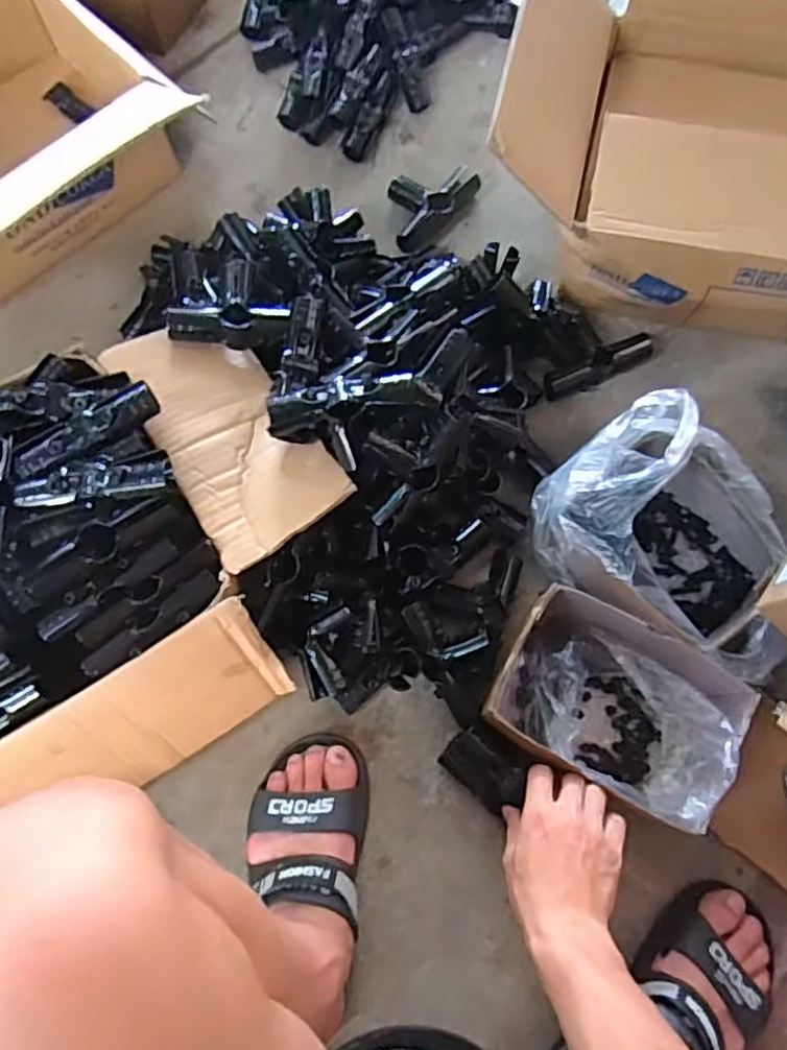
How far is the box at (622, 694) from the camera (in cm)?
64.4
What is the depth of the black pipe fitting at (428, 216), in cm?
86.6
